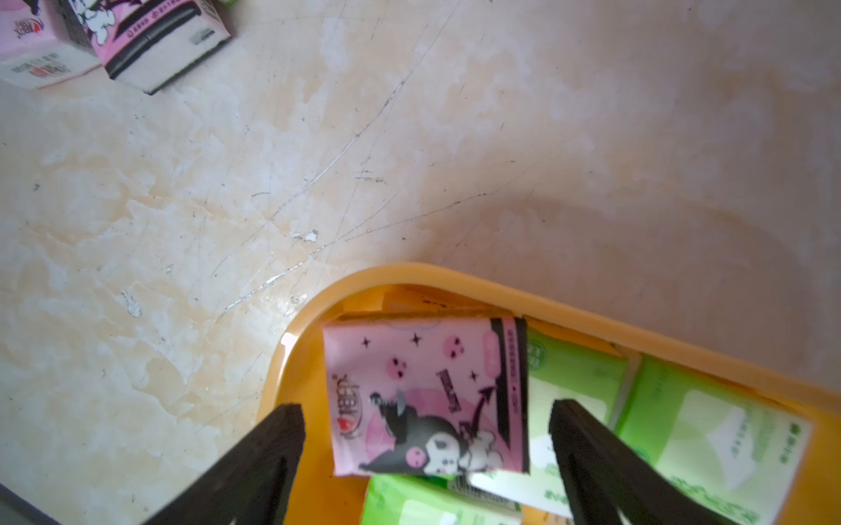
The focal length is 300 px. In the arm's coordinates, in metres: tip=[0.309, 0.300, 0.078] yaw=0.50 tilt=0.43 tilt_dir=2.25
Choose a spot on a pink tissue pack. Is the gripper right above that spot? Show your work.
Pink tissue pack: pixel (427, 392)
Spot straight below the gripper: (424, 416)
Offset right in the image ~ 0.001 m
Offset up in the image ~ 0.008 m
Image right, in the arm's axes = (cos(yaw), sin(yaw)) = (cos(0.50), sin(0.50)) = (0.878, 0.479)
Image up, in the arm's axes = (-sin(yaw), cos(yaw)) = (-0.479, 0.878)
Move = offset right * image right + offset up * image up = 0.001 * (0.878, 0.479) + 0.008 * (-0.479, 0.878) = (-0.003, 0.008) m
New position = tip + move = (0.309, 0.300) + (-0.003, 0.008) = (0.306, 0.308) m
Length of the move = sqrt((-0.003)**2 + 0.008**2) = 0.009 m
Lined up (within 0.02 m)? 0.009 < 0.02, so yes
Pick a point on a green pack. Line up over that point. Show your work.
Green pack: pixel (404, 500)
Spot straight below the gripper: (424, 416)
Offset right in the image ~ -0.011 m
Offset up in the image ~ -0.054 m
Image right, in the arm's axes = (cos(yaw), sin(yaw)) = (cos(0.50), sin(0.50)) = (0.878, 0.479)
Image up, in the arm's axes = (-sin(yaw), cos(yaw)) = (-0.479, 0.878)
Move = offset right * image right + offset up * image up = -0.011 * (0.878, 0.479) + (-0.054) * (-0.479, 0.878) = (0.016, -0.053) m
New position = tip + move = (0.309, 0.300) + (0.016, -0.053) = (0.325, 0.247) m
Length of the move = sqrt(0.016**2 + (-0.053)**2) = 0.055 m
Already lined up (within 0.02 m)? 0.055 >= 0.02, so no
